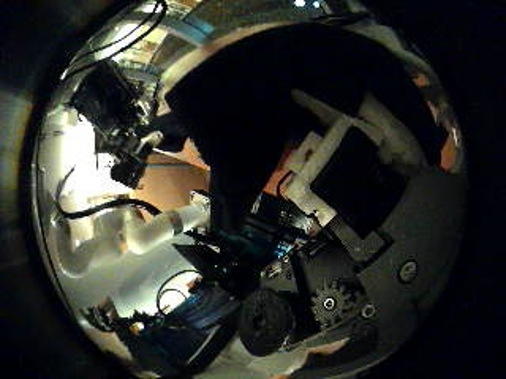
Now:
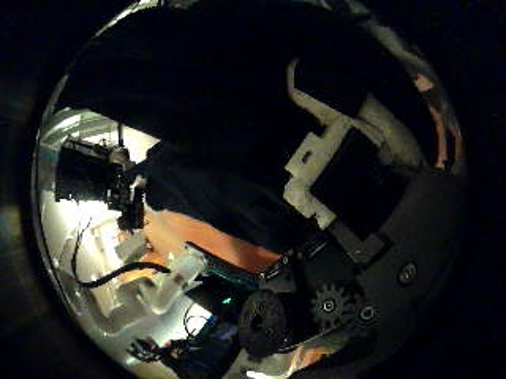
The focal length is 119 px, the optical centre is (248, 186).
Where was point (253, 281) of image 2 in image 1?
[259, 234]
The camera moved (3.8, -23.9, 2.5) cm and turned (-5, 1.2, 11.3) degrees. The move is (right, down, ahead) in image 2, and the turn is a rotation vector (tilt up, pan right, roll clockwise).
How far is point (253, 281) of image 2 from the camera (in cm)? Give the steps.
Same point in image 1: (259, 234)
Lens distortion: too large to triangulate
Estimated depth ≈ 37.5 cm
